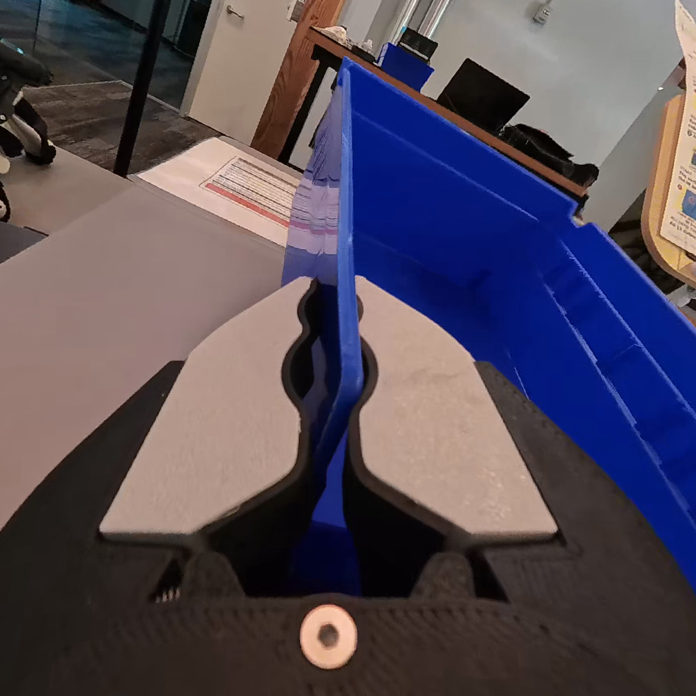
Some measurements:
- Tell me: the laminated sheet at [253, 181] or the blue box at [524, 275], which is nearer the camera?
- The blue box.
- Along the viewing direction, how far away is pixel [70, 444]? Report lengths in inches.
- 7 inches.
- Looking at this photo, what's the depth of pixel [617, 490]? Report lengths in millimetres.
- 72 millimetres.
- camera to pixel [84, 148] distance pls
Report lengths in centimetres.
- 231 centimetres.
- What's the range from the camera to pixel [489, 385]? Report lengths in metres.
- 0.09 metres.
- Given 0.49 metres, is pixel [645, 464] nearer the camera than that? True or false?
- True.
